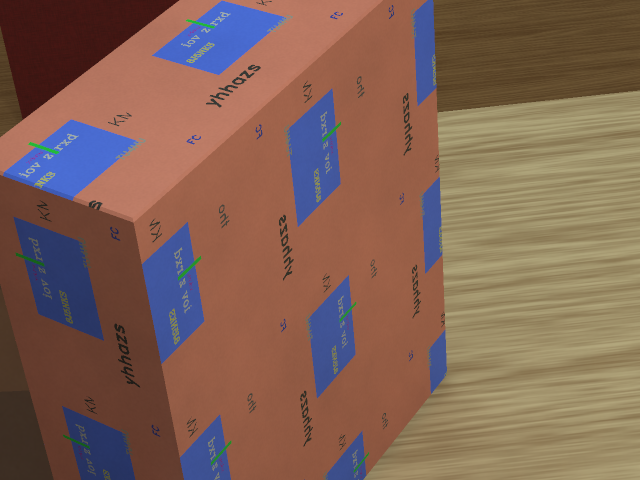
**Judge whether the point at x=262, y=327 lies more than 0.3 m away from the camera. Write 1 for yes and 0 for no.**
1

**How far away from the viewer does the point at x=71, y=397 sit? Use m.**
0.48 m

**How far off is the point at x=129, y=285 from whoever took this picture? Use m.**
0.42 m

**Distance of the point at x=553, y=161 from camera < 1 m? Write 1 for yes and 0 for no.**
1

**From the camera, how far is the point at x=248, y=405? Use m.**
0.49 m

